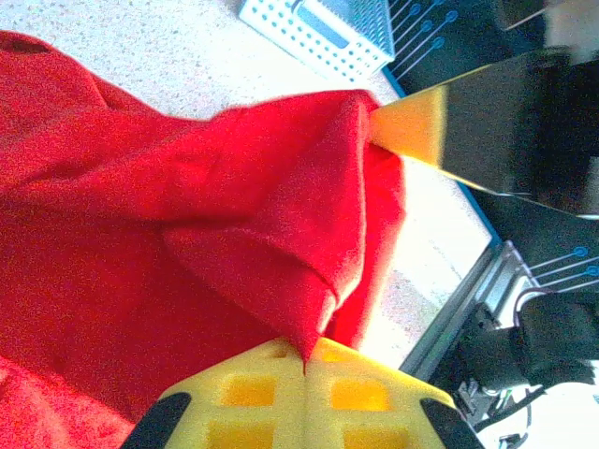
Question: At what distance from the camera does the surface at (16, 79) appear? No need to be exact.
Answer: Roughly 22 cm.

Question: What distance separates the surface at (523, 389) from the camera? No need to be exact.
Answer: Roughly 45 cm.

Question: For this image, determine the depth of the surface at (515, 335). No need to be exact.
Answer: Roughly 38 cm.

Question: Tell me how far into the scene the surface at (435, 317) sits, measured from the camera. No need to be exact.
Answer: Roughly 43 cm.

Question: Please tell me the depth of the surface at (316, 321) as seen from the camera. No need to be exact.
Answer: Roughly 9 cm.

